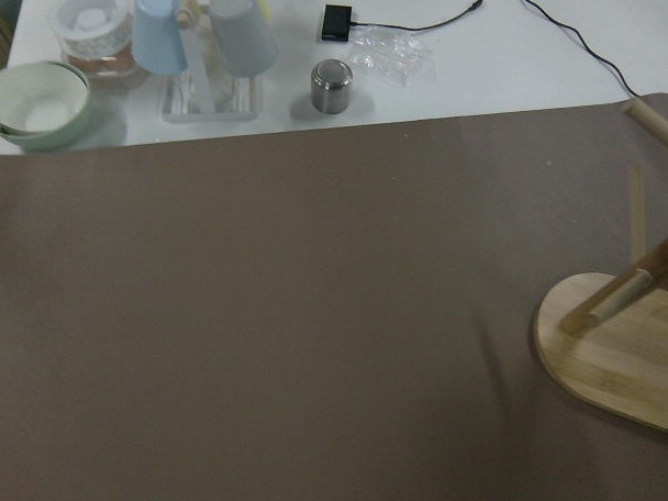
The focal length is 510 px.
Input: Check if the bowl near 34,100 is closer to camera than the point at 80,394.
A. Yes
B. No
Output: B. No
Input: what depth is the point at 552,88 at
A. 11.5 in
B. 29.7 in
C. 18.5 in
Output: B. 29.7 in
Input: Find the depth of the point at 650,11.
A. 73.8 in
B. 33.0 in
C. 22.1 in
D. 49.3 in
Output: B. 33.0 in
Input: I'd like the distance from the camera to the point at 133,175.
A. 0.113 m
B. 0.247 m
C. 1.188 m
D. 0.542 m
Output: D. 0.542 m
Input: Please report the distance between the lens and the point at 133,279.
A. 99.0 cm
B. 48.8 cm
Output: B. 48.8 cm
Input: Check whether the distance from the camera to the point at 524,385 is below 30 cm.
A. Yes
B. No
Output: B. No
